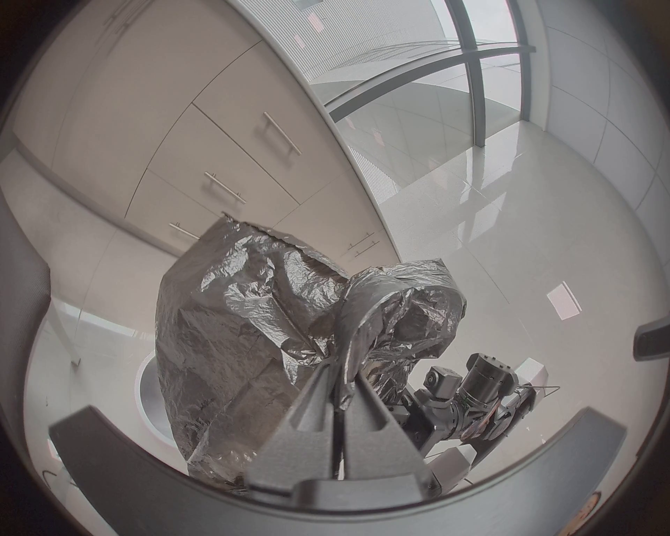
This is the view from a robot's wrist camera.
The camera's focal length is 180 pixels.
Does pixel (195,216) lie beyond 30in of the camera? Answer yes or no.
No

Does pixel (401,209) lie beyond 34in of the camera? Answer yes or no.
Yes

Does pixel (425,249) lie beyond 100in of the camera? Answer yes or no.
No

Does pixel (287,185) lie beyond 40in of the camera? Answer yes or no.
No

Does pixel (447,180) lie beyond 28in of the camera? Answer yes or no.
Yes

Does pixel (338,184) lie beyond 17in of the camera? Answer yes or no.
Yes

